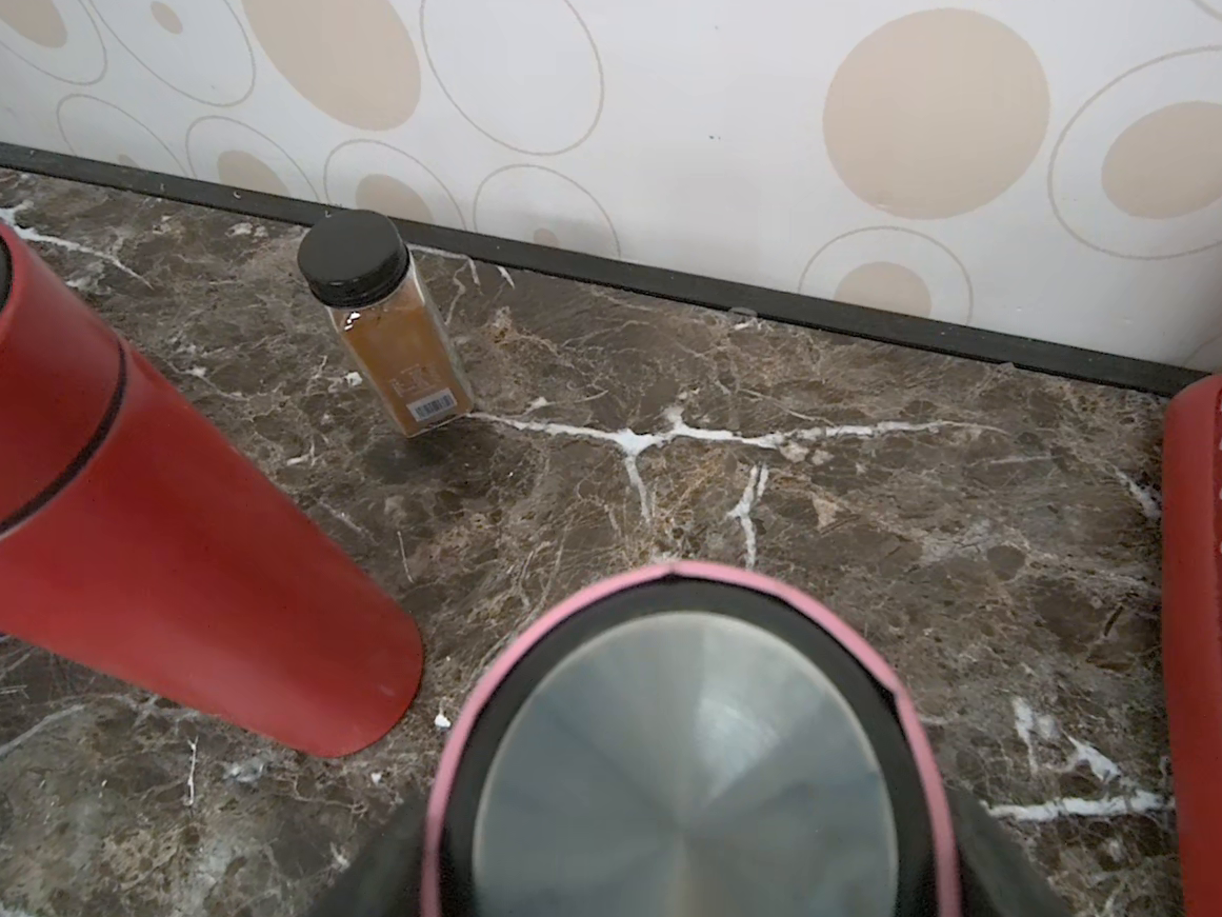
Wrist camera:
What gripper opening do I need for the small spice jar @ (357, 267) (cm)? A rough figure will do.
roughly 4 cm
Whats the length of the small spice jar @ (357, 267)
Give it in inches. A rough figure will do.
roughly 4 in
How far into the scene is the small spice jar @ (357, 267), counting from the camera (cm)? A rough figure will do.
roughly 29 cm
